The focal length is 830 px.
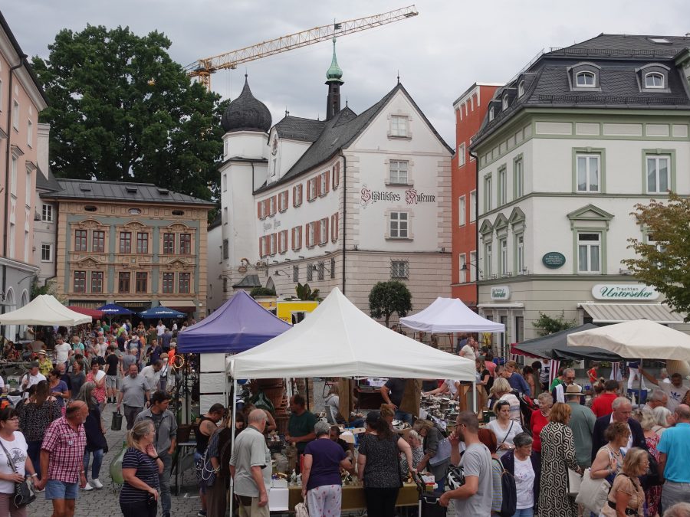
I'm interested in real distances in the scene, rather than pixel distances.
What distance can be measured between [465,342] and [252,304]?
1465 centimetres

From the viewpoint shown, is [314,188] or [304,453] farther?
[314,188]

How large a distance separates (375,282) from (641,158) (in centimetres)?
1819

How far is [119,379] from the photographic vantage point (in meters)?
23.5

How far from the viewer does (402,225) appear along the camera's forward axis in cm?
4587

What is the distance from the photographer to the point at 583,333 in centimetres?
1425

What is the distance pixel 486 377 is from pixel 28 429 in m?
9.14

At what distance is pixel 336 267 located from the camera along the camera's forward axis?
4609 centimetres

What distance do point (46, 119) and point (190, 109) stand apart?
31.4 feet

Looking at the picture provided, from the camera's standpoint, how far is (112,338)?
32414 millimetres

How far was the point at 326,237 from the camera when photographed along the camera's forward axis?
1889 inches

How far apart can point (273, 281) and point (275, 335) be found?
42.5 meters

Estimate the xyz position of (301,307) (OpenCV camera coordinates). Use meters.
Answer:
(-1.69, 1.91, 32.39)

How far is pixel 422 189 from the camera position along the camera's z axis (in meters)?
45.8

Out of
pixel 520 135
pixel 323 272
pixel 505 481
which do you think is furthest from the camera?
pixel 323 272

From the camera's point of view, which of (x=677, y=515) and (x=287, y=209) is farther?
(x=287, y=209)

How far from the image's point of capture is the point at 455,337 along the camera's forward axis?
133 ft

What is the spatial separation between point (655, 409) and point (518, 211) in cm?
2205

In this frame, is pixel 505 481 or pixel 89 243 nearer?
pixel 505 481

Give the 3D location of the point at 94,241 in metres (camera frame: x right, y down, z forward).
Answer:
(-16.33, -1.10, 54.53)

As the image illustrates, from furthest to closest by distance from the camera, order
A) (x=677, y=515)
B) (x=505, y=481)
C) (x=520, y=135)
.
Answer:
(x=520, y=135), (x=505, y=481), (x=677, y=515)

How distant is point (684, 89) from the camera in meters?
30.9

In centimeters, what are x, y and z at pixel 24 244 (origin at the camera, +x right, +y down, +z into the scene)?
(-1376, -59, 3600)
